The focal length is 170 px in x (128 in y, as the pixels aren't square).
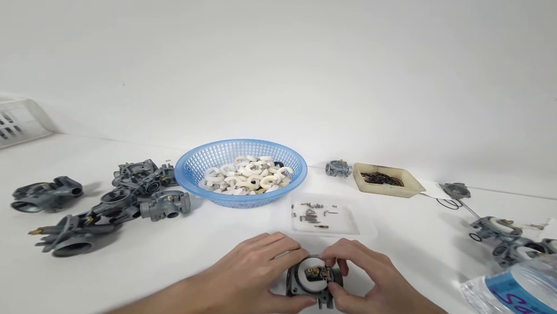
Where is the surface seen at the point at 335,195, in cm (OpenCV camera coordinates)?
(15.4, 13.9, 45.4)

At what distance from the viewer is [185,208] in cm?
35.3

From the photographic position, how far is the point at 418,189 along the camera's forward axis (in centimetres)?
45.0

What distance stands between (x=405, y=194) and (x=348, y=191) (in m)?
0.159

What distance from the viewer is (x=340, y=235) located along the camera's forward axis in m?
0.343

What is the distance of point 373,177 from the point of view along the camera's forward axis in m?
0.529

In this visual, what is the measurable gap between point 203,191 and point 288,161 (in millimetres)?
242

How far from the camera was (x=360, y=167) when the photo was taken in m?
0.546

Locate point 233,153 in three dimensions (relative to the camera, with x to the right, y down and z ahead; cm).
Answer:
(-13.2, -1.5, 51.7)

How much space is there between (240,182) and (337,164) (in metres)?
0.293

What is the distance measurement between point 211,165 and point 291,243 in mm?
336

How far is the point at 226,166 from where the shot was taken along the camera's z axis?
485mm

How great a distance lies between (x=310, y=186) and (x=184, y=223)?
1.000 feet

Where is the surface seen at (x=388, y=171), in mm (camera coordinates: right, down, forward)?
(366, 63, 542)

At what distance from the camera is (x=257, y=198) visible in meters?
0.321

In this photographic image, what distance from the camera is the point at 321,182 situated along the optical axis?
0.500 m

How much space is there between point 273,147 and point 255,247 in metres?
0.337

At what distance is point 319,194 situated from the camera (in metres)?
0.452
